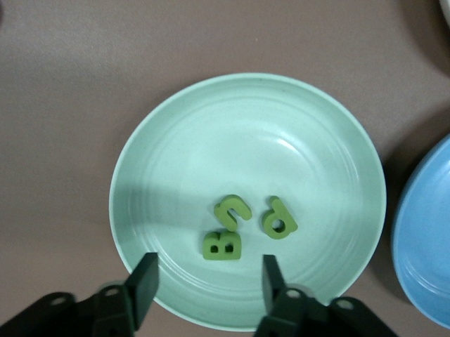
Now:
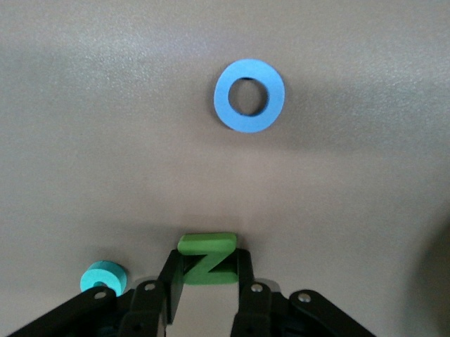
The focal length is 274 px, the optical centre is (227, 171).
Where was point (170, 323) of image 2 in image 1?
on the gripper
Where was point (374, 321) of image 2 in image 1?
[85, 205]
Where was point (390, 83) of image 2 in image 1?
[70, 10]
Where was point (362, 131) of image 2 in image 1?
[55, 43]
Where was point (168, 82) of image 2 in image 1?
out of view
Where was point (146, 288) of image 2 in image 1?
on the gripper
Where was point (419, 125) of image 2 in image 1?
[94, 45]
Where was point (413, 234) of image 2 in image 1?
[102, 131]
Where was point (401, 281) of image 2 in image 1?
[100, 170]
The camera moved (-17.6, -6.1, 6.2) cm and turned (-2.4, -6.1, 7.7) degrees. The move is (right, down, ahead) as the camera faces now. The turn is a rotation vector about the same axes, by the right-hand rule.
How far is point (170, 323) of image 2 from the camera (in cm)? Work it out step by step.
Same point in image 1: it moves with the camera, so can't triangulate
Depth ≈ 12.7 cm
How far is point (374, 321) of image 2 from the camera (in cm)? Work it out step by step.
Same point in image 1: (85, 205)
Lens distortion: small
Without the rotation = (85, 205) rotated by (2.4, 6.1, -7.7) degrees = (125, 208)
Shift in x = 125 − 374 = -249 px
Pixels from centre = 125 − 227 = -102 px
Depth = (focal length × move right − pixels from centre × move ahead) ÷ shift = (274 × (-17.6) − (-102) × 6.2) ÷ (-249) = (-4822.4 − (-632.4)) ÷ (-249) = -4190 ÷ (-249) = 16.8 cm
